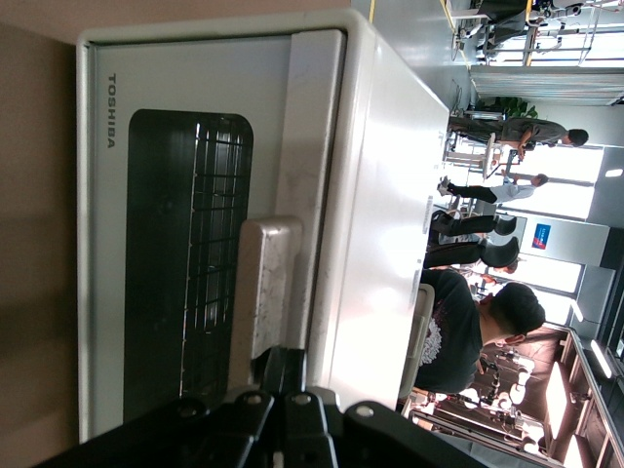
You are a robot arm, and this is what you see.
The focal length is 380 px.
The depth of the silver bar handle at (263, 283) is 5.5 inches.
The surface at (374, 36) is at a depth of 5.9 inches.
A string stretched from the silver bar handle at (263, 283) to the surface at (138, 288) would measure 5.2 inches.
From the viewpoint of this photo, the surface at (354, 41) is 5.6 inches away.
